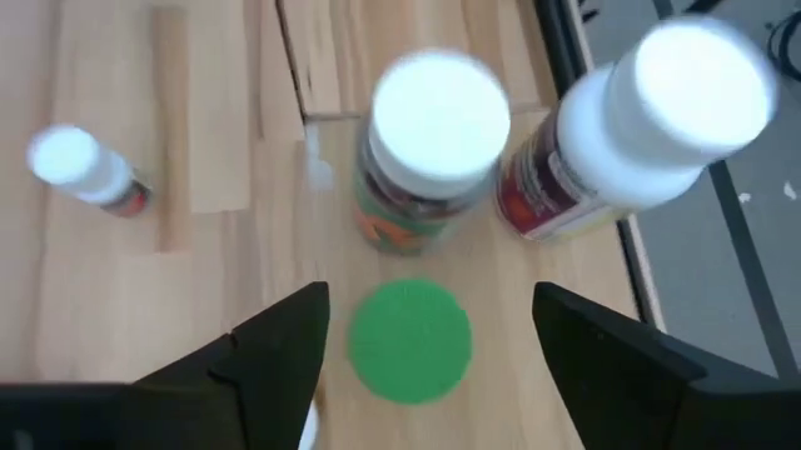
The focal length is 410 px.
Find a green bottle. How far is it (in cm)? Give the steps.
Pixel: (411, 340)
Opposite edges: (409, 279), (409, 404)
Apparent span = 404 - 279 = 125 px
Real span ~ 4.2 cm
Depth = focal length * real span / apparent span = 410 * 4.2 / 125 = 13.8 cm
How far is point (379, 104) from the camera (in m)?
0.139
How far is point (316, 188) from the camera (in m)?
0.249
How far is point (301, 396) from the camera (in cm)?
8.3
